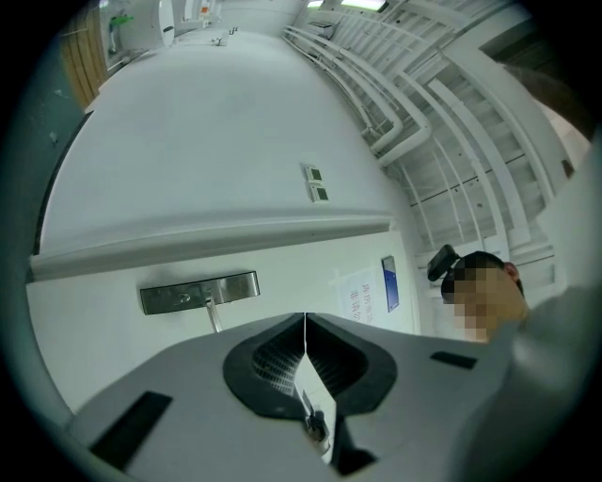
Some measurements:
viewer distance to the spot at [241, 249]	0.456 metres
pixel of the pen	not in the image
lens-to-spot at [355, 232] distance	0.757 metres
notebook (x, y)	notebook not visible
